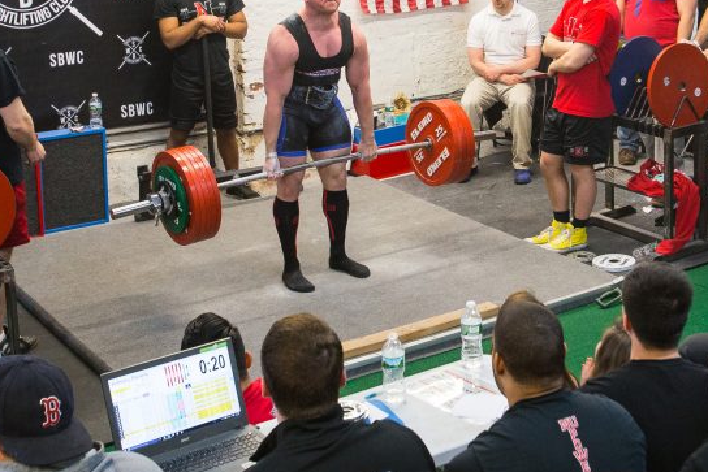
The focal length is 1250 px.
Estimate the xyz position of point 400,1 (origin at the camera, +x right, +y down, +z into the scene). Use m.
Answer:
(0.33, -1.68, 8.86)

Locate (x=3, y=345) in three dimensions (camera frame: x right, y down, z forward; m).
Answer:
(-1.54, 0.48, 5.67)

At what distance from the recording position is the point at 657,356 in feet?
10.6

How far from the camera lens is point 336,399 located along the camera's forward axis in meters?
2.79

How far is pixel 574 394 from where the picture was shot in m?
2.89

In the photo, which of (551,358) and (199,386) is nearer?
(551,358)

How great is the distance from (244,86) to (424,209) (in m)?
1.53

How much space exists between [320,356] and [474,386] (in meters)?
1.18

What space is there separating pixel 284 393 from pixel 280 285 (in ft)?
11.6

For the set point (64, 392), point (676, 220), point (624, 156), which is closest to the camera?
point (64, 392)

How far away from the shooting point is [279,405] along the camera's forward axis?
280 cm

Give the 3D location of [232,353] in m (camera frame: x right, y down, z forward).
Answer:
(-0.34, 0.33, 3.59)

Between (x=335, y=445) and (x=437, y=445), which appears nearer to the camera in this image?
(x=335, y=445)

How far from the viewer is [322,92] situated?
6135 millimetres

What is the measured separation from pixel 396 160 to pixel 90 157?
172cm

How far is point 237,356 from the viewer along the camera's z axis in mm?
3633

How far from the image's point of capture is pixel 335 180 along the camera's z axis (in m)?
6.35

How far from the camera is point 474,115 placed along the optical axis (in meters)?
8.43

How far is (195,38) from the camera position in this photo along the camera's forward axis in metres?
7.62

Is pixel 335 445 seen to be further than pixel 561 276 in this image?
No

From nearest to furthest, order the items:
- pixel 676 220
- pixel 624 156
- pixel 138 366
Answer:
1. pixel 138 366
2. pixel 676 220
3. pixel 624 156

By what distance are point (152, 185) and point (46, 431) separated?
3503 mm

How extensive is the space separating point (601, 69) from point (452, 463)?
3.96m
